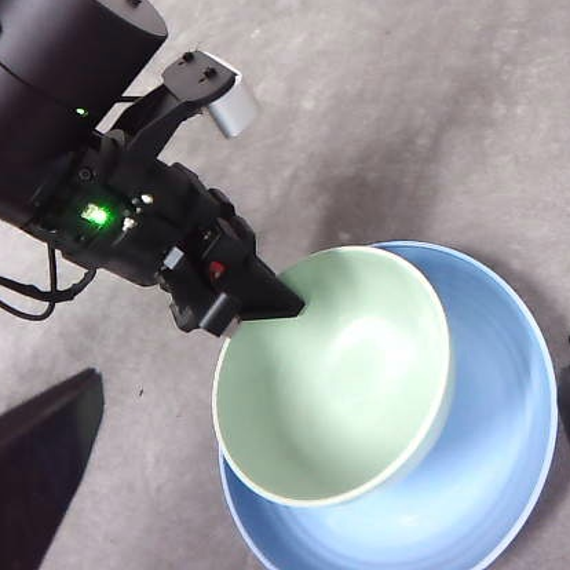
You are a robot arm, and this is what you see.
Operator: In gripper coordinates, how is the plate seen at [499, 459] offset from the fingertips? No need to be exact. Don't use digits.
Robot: Eight centimetres to the right, then fifteen centimetres down, then fifteen centimetres forward.
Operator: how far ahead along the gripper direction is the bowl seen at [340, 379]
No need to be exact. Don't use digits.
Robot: Twenty centimetres.
